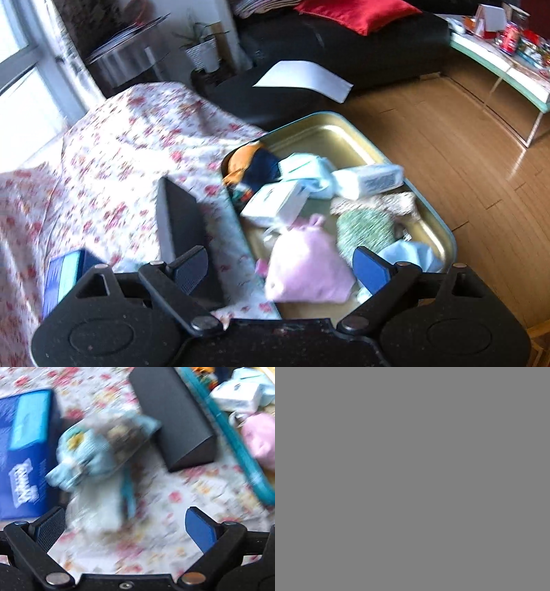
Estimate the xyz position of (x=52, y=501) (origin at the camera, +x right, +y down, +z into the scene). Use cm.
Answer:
(-7.1, 2.0, 18.3)

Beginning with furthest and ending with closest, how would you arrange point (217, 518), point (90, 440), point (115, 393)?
point (115, 393), point (217, 518), point (90, 440)

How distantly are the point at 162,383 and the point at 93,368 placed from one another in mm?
134

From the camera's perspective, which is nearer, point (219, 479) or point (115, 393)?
point (219, 479)

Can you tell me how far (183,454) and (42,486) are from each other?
0.443ft

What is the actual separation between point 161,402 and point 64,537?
0.178 m

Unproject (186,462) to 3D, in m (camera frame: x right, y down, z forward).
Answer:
(0.051, -0.016, 0.238)

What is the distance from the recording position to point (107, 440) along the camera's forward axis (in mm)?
193

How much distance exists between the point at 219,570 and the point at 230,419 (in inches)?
10.89

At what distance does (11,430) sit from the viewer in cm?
19.8

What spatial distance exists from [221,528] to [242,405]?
0.808 ft

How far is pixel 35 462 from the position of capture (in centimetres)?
18.5

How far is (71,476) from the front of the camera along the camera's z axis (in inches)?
6.89

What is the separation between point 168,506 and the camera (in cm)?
23.3

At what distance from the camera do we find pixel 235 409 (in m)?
0.294

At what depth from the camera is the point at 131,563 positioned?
0.207 m

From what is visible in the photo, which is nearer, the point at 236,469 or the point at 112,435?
the point at 112,435

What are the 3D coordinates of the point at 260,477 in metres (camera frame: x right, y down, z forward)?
(0.143, 0.001, 0.241)

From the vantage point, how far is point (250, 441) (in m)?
0.252

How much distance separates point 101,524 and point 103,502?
19mm

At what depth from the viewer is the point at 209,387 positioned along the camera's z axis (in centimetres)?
31.6

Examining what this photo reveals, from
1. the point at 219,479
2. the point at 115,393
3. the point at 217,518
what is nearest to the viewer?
the point at 217,518

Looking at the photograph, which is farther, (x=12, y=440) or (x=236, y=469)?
(x=236, y=469)
